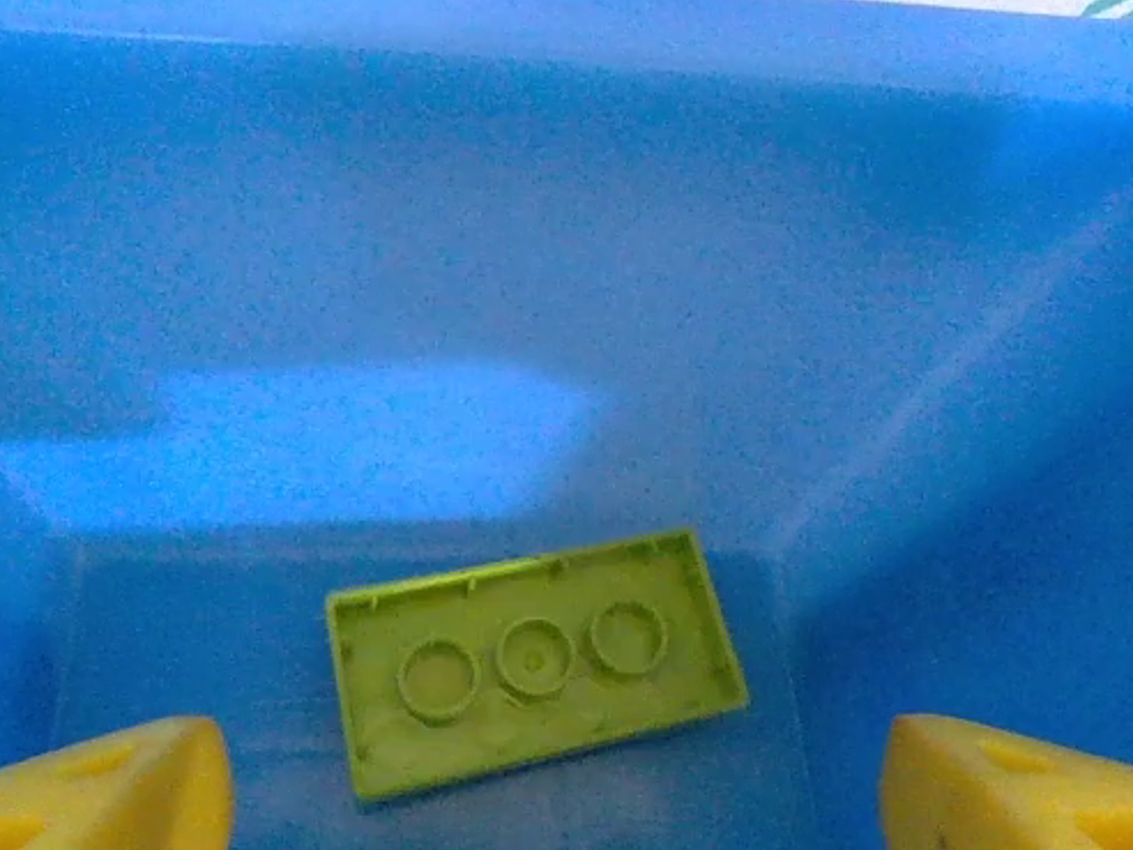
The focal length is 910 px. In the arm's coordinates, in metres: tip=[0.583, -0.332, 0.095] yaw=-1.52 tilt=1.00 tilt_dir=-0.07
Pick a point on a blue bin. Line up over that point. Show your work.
Blue bin: pixel (261, 284)
Going straight down, the gripper lands at: (485, 835)
Error right in the image ≈ -0.036 m
Error up in the image ≈ 0.047 m
Image right, in the arm's axes = (cos(yaw), sin(yaw)) = (cos(-1.52), sin(-1.52)) = (0.051, -0.999)
Image up, in the arm's axes = (-sin(yaw), cos(yaw)) = (0.999, 0.051)
Move = error right × image right + error up × image up = -0.036 × (0.051, -0.999) + 0.047 × (0.999, 0.051) = (0.045, 0.038) m
New position = tip + move = (0.583, -0.332) + (0.045, 0.038) = (0.628, -0.294) m
Distance to move = √(0.045² + 0.038²) = 0.059 m
Lined up before moving (within 0.02 m)? 0.059 ≥ 0.02, so no
